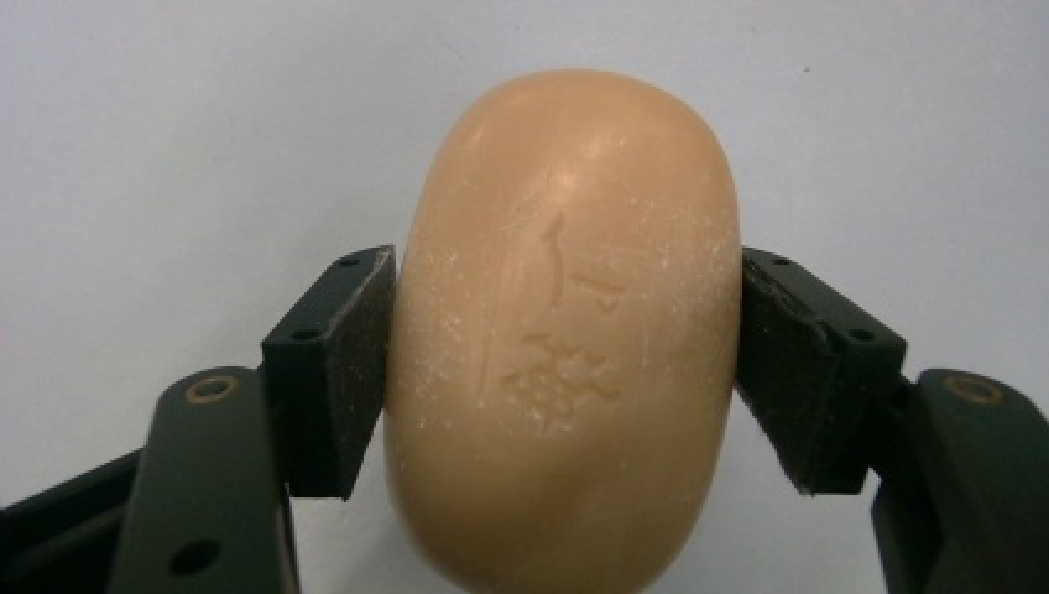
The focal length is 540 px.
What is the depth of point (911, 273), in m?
0.150
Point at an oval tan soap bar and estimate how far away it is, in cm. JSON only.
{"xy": [565, 310], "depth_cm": 8.0}
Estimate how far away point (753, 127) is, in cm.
15.8
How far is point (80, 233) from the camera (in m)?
0.151
